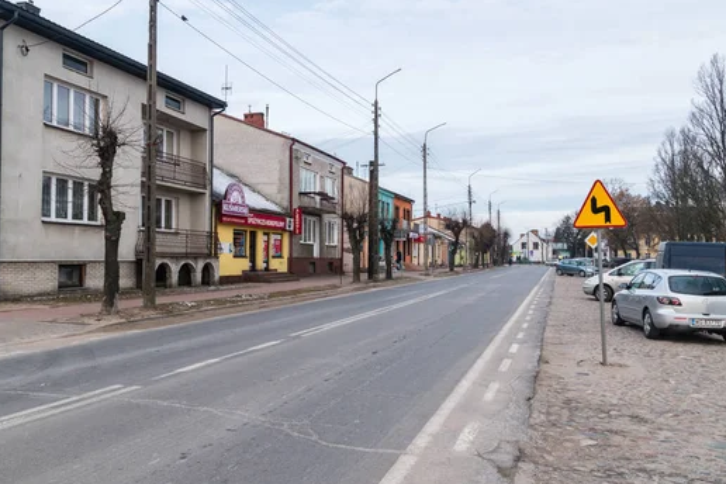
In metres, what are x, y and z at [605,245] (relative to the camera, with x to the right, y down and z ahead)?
(23.64, 0.33, 61.87)

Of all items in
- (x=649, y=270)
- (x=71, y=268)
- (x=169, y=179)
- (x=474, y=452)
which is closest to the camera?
(x=474, y=452)

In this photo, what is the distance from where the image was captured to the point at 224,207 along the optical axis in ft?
96.7

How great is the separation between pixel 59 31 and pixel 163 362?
48.5ft

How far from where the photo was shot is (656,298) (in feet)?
42.6

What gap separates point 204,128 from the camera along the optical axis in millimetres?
29193

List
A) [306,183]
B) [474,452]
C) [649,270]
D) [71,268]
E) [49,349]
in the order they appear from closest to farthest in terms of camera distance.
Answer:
[474,452]
[49,349]
[649,270]
[71,268]
[306,183]

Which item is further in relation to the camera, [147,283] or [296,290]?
[296,290]

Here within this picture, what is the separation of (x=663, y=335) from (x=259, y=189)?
96.4 feet

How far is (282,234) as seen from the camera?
3756 centimetres

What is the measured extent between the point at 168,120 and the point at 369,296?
11.6m

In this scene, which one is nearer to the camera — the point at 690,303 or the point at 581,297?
the point at 690,303

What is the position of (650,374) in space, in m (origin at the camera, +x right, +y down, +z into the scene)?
(4.13, 1.91, 9.15)

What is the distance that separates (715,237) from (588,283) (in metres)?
19.6

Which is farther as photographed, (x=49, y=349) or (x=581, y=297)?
(x=581, y=297)

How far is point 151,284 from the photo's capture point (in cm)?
1703

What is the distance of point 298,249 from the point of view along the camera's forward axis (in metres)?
39.9

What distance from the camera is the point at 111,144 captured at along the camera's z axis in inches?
620

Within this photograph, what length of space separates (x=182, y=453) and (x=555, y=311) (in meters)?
16.4

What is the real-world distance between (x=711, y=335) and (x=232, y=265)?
22.5 meters

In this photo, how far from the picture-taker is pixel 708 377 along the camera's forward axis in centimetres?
900

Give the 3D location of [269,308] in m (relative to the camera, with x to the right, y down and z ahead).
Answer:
(-2.94, 2.09, 19.77)

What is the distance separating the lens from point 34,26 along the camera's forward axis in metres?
19.1
